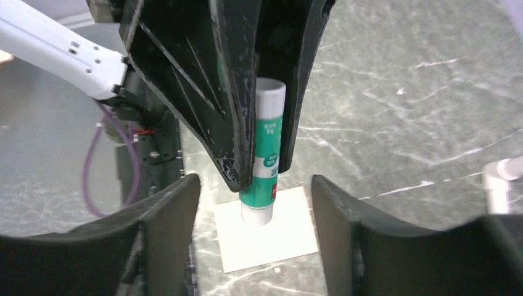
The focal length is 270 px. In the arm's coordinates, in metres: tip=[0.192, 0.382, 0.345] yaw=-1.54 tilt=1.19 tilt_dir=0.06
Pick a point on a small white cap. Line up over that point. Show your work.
Small white cap: at (256, 216)
Where the gripper would land: (256, 180)
Error right in the image ~ 0.001 m
Error up in the image ~ -0.019 m
Image right, in the arm's axes = (cos(yaw), sin(yaw)) = (cos(-1.54), sin(-1.54)) = (0.031, -1.000)
Image up, in the arm's axes = (-sin(yaw), cos(yaw)) = (1.000, 0.031)
Move = error right * image right + error up * image up = 0.001 * (0.031, -1.000) + (-0.019) * (1.000, 0.031) = (-0.019, -0.002) m
Goal = tip + move = (0.192, 0.382) + (-0.019, -0.002) = (0.173, 0.380) m
Length of the move = sqrt((-0.019)**2 + (-0.002)**2) = 0.019 m
Lined up before moving (within 0.02 m)? 0.019 < 0.02, so yes
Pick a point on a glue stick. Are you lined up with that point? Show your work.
Glue stick: at (258, 194)
Where the gripper would land: (256, 180)
Error right in the image ~ 0.004 m
Error up in the image ~ -0.010 m
Image right, in the arm's axes = (cos(yaw), sin(yaw)) = (cos(-1.54), sin(-1.54)) = (0.031, -1.000)
Image up, in the arm's axes = (-sin(yaw), cos(yaw)) = (1.000, 0.031)
Move = error right * image right + error up * image up = 0.004 * (0.031, -1.000) + (-0.010) * (1.000, 0.031) = (-0.010, -0.004) m
Goal = tip + move = (0.192, 0.382) + (-0.010, -0.004) = (0.182, 0.378) m
Length of the move = sqrt((-0.010)**2 + (-0.004)**2) = 0.011 m
Lined up (within 0.02 m)? 0.011 < 0.02, so yes
